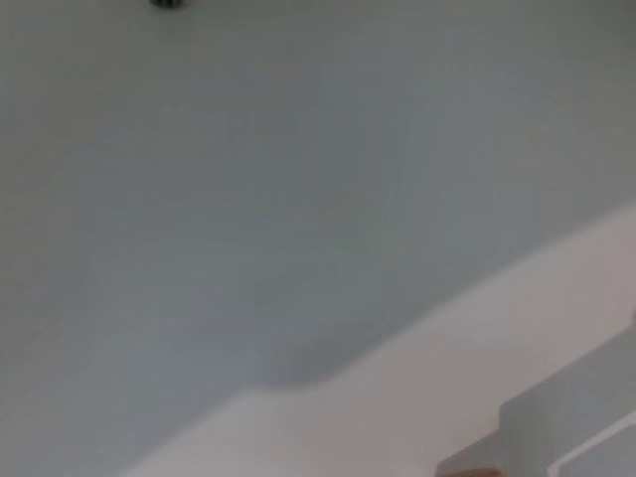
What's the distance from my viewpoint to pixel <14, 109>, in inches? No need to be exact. 8
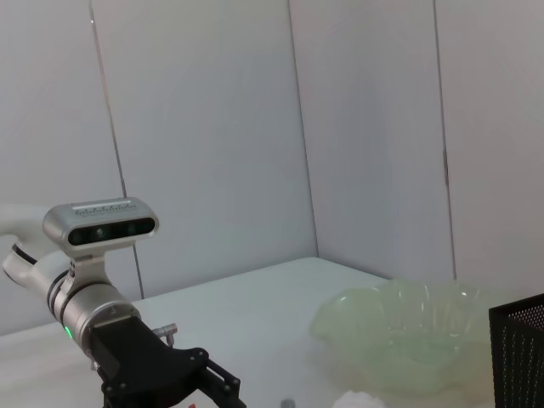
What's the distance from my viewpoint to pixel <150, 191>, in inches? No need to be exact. 35
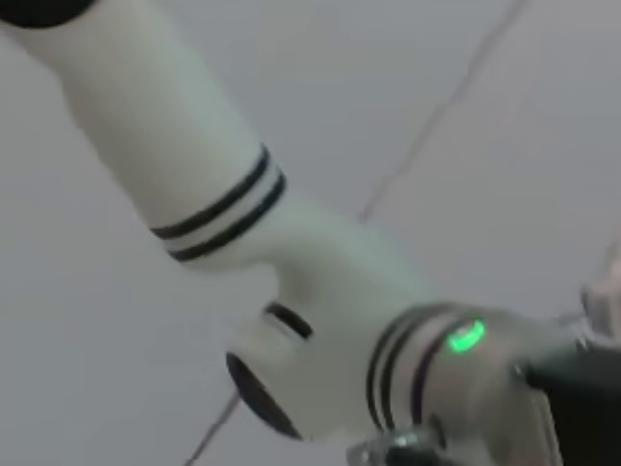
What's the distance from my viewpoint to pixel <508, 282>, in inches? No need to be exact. 35
